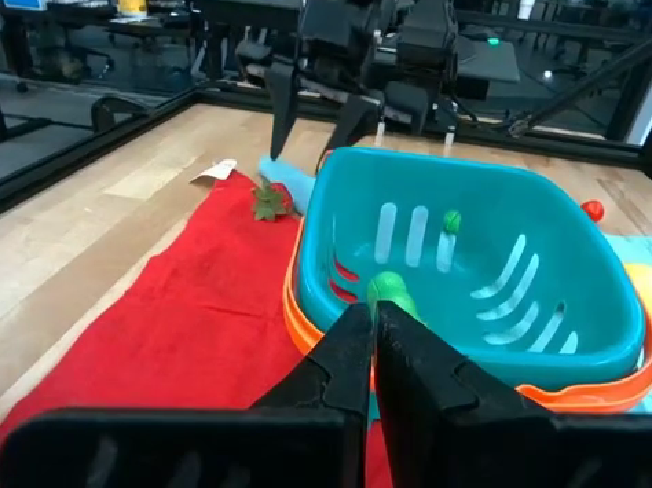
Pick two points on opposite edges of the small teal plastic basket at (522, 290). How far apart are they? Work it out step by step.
Actual span ≈ 15.9 cm
Edge pixels: (307, 216), (642, 314)
Apparent span = √((642 - 307)² + (314 - 216)²) = 349 px
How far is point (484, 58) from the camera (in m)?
1.07
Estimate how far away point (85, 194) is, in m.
0.42
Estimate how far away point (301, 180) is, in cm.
48.4
